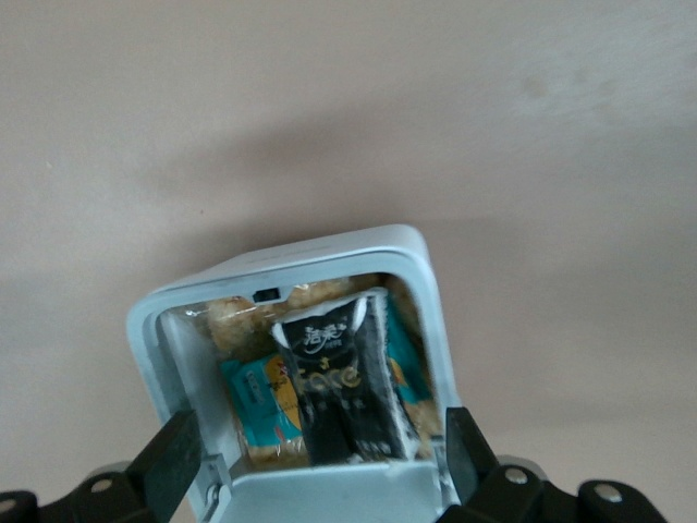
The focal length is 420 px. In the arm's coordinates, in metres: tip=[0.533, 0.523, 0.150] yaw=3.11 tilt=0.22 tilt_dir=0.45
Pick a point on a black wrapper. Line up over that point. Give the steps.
Black wrapper: at (344, 380)
Spot straight below the gripper: (340, 376)
Offset right in the picture: about 0.002 m
Offset up in the picture: about -0.002 m
Picture right, in the arm's axes = (cos(yaw), sin(yaw)) = (cos(3.11), sin(3.11)) = (-1.000, 0.032)
Picture up, in the arm's axes = (-sin(yaw), cos(yaw)) = (-0.032, -1.000)
Move = offset right * picture right + offset up * picture up = 0.002 * (-1.000, 0.032) + (-0.002) * (-0.032, -1.000) = (-0.002, 0.002) m
New position = tip + move = (0.533, 0.523) + (-0.002, 0.002) = (0.531, 0.525) m
Distance to move = sqrt((-0.002)^2 + 0.002^2) = 0.003 m
Lined up before moving (within 0.02 m)? 0.003 < 0.02, so yes
